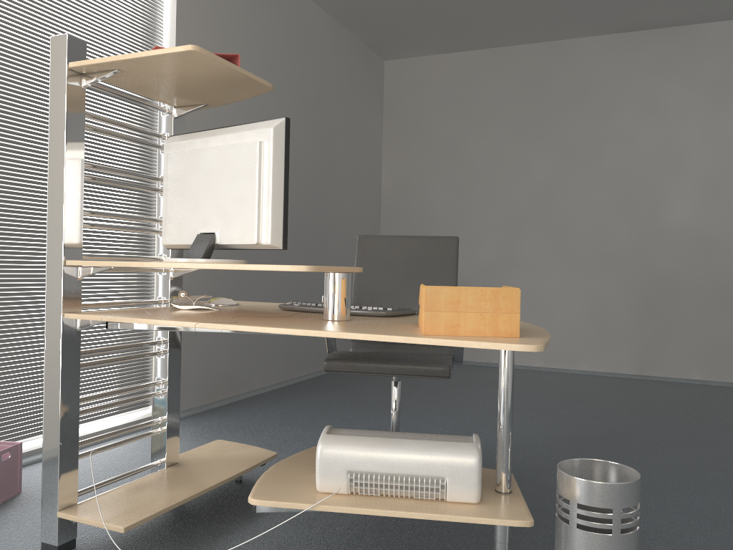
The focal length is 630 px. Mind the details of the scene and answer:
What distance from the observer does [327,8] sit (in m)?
5.15

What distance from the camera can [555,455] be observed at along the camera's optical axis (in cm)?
308

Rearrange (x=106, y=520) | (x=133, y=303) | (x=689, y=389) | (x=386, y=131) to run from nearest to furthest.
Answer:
(x=106, y=520), (x=133, y=303), (x=689, y=389), (x=386, y=131)

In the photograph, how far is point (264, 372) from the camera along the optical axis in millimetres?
4508

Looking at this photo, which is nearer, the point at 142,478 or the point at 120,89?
the point at 142,478

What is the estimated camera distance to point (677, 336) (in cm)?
535

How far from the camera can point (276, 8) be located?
14.9ft

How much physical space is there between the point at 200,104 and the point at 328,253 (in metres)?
3.16

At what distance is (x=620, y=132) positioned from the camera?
553 cm

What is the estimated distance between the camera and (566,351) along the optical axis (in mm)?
5704

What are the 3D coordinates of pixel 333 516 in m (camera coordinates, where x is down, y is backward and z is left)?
(0.86, -2.26, 0.12)

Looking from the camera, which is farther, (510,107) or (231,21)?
(510,107)

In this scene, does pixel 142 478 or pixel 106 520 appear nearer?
pixel 106 520

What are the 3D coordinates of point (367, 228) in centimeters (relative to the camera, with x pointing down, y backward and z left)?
(-45, -612, -1)

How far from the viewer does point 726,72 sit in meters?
5.20

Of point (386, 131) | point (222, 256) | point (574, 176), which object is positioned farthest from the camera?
point (386, 131)

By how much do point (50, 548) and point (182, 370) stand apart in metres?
1.81

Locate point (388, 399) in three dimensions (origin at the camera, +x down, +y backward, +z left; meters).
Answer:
(0.85, -4.33, -0.15)

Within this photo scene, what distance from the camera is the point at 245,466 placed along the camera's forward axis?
7.77 ft

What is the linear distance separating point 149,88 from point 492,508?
5.42 ft

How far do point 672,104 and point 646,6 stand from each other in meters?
0.86

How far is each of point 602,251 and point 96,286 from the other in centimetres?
419

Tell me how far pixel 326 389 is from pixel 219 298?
229 centimetres
